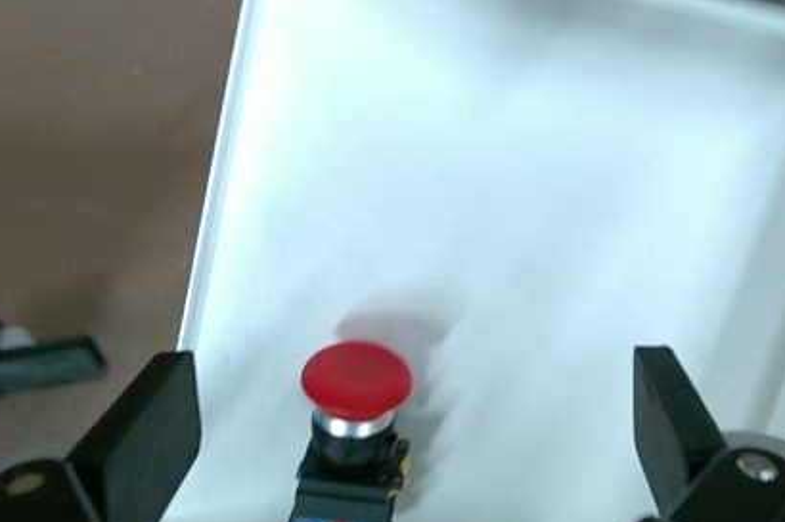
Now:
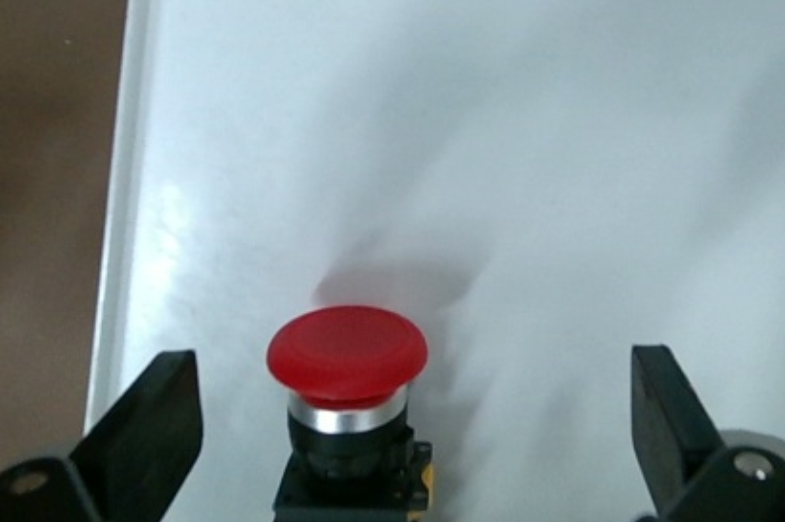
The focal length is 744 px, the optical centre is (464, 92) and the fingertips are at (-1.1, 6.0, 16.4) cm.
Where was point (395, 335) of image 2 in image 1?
[391, 368]
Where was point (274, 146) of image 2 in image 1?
[318, 227]
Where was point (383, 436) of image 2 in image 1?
[377, 440]
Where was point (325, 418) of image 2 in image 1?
[337, 425]
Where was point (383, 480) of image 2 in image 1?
[374, 468]
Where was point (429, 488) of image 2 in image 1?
[405, 473]
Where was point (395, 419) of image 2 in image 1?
[386, 428]
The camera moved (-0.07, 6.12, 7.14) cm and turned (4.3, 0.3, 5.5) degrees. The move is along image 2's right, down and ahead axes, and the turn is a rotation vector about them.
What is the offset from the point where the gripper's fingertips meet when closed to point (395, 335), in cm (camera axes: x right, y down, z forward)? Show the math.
In image 1: (391, 368)
Lens distortion: small
With the camera's turn undone = (391, 368) rotated by (-4.3, -0.3, -5.5) degrees = (415, 440)
Disparity in y = 440 - 335 = 105 px
Pixels from centre = 440 - 92 = 348 px
Depth = (focal length × move down - pixels from centre × move ahead) / disparity = (744 × 6.12 - 348 × 7.14) / 105 = (4553.28 - 2484.72) / 105 = 2068.56 / 105 = 19.7 cm
Right of the camera = (x - centre x) × depth / focal length = (395 - 464) × 19.7 / 744 = -1.8 cm
Down from the camera = (y - centre y) × depth / focal length = (335 - 92) × 19.7 / 744 = 6.4 cm
Offset = (right, down, depth) - fingertips = (-1.8, 6.4, 19.7) - (-1.1, 6.0, 16.4) = (-0.7, 0.4, 3.3) cm
Is that point where the fingertips would close? no
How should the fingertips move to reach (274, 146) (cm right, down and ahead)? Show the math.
In image 1: (318, 227)
Lens distortion: small
With the camera's turn undone = (318, 227) rotated by (-4.3, -0.3, -5.5) degrees = (328, 300)
Disparity in y = 300 - 146 = 154 px
Pixels from centre = 300 - 92 = 208 px
Depth = (focal length × move down - pixels from centre × move ahead) / disparity = (744 × 6.12 - 208 × 7.14) / 154 = (4553.28 - 1485.12) / 154 = 3068.16 / 154 = 19.9 cm
Right of the camera = (x - centre x) × depth / focal length = (274 - 464) × 19.9 / 744 = -5.1 cm
Down from the camera = (y - centre y) × depth / focal length = (146 - 92) × 19.9 / 744 = 1.4 cm
Offset = (right, down, depth) - fingertips = (-5.1, 1.4, 19.9) - (-1.1, 6.0, 16.4) = (-4.0, -4.6, 3.5) cm
Is that point where the fingertips would close? no
